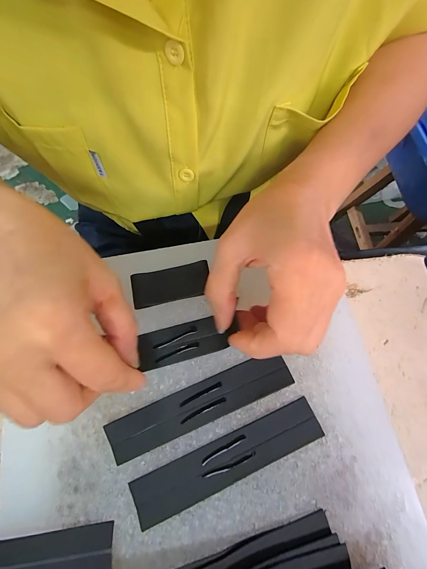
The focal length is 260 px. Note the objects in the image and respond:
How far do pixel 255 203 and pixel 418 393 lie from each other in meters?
0.193

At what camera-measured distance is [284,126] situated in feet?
0.675

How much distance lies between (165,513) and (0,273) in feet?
0.538

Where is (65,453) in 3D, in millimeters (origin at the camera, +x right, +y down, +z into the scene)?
(-96, 110, 168)

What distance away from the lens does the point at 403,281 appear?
0.228m

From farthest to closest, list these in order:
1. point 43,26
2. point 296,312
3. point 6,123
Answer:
point 6,123 → point 43,26 → point 296,312

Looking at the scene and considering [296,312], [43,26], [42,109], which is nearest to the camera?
[296,312]

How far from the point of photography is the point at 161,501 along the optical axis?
16.0 cm

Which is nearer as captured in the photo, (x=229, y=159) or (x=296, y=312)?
(x=296, y=312)

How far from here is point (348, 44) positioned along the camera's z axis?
18.9 cm

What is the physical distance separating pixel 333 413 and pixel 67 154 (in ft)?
0.903

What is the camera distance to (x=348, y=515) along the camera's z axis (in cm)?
15.9

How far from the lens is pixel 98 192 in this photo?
0.779 ft

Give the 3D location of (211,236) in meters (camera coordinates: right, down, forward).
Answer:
(-0.003, -0.060, 0.320)

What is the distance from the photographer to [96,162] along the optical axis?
208 mm

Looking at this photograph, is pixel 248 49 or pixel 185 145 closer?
pixel 248 49

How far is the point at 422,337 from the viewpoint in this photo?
0.697ft

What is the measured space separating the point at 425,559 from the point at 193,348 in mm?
185

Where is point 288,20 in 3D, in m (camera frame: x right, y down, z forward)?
(0.044, -0.154, 0.151)

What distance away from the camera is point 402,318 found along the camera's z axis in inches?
8.55

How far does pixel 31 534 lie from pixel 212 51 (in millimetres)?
306

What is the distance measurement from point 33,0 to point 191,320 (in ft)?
0.655
